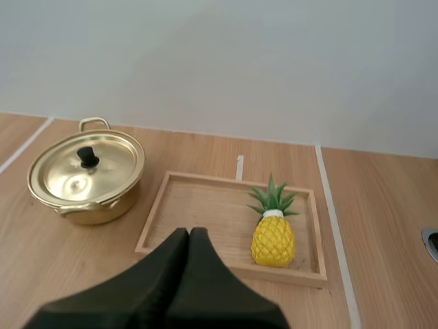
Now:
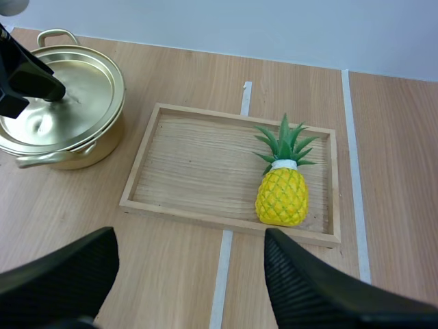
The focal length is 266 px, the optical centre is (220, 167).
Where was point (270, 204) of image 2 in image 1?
[263, 244]
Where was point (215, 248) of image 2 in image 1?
hidden
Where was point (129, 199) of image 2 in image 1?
[143, 246]
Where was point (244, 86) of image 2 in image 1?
[237, 159]
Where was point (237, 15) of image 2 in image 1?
[230, 107]
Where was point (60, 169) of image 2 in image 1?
[83, 225]
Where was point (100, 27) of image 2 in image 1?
[123, 116]
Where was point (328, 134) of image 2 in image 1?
[308, 193]
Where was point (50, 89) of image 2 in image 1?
[88, 158]
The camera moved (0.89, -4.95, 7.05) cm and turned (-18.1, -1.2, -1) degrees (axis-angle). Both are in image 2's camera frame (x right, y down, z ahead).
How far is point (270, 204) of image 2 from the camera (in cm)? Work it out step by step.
Match in image 1: (263, 244)
Lens distortion: small
Without the rotation = (263, 244) rotated by (18.1, 1.2, 1) degrees = (266, 159)
Parallax in y = 159 − 204 = -45 px
Pixels from centre = 159 − 167 = -8 px
Depth = (focal length × move down − pixels from centre × move ahead) ÷ parallax = (266 × (-4.95) − (-8) × 7.05) ÷ (-45) = (-1316.7 − (-56.4)) ÷ (-45) = -1260.3 ÷ (-45) = 28.0 cm
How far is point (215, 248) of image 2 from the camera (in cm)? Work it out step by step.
Match in image 1: hidden, so can't triangulate
Estimated depth ≈ 31.5 cm
